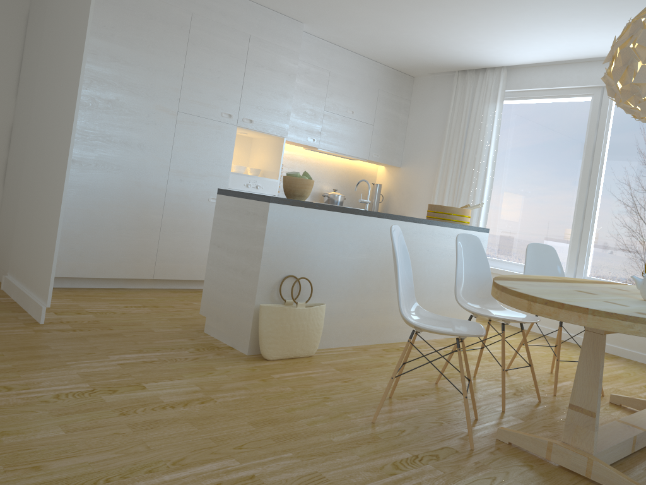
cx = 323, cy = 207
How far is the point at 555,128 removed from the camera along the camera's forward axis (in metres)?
5.71

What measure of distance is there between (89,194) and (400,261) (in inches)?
108

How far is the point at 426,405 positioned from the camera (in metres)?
2.88

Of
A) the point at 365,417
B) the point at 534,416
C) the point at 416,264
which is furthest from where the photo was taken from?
the point at 416,264

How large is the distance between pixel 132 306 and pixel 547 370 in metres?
3.06

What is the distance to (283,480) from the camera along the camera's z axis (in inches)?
74.6

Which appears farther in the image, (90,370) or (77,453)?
(90,370)

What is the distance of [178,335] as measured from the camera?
3515 millimetres

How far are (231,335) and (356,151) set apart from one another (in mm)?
3530

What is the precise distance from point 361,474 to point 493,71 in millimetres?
5123

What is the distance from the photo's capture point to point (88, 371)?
8.71ft

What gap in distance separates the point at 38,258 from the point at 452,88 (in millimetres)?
4778

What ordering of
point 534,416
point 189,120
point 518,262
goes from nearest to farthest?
point 534,416 → point 189,120 → point 518,262

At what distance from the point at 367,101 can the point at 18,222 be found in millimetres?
3960

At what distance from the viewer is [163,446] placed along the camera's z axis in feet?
6.60

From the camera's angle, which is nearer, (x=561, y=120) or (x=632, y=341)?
(x=632, y=341)

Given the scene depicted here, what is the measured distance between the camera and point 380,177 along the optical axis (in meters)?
7.30

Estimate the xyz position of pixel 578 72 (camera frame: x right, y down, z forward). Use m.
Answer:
(2.52, -1.33, 5.51)

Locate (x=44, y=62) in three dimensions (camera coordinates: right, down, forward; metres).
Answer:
(-1.95, -1.01, 3.92)

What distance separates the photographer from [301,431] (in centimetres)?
232

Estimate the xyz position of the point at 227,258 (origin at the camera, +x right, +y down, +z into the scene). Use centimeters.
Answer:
(-61, 33, 356)

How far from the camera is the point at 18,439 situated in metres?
1.91

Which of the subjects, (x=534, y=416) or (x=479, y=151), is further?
(x=479, y=151)
